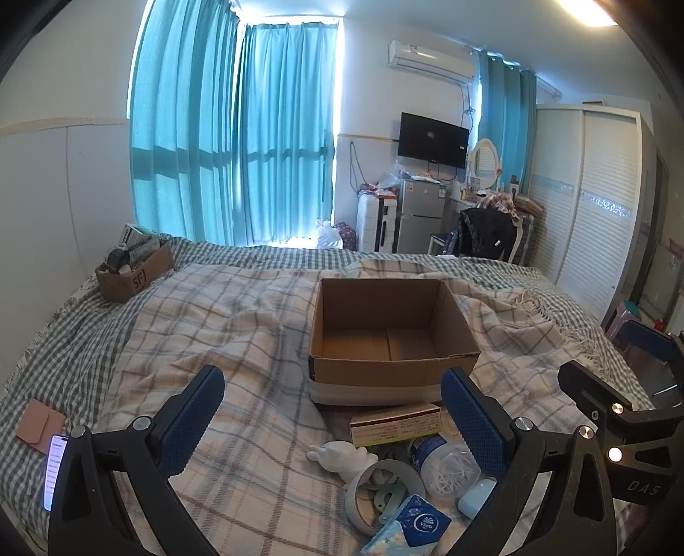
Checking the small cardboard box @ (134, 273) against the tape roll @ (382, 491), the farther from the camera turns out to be the small cardboard box.
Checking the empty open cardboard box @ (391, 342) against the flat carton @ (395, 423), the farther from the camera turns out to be the empty open cardboard box.
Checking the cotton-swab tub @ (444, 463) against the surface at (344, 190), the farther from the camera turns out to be the surface at (344, 190).
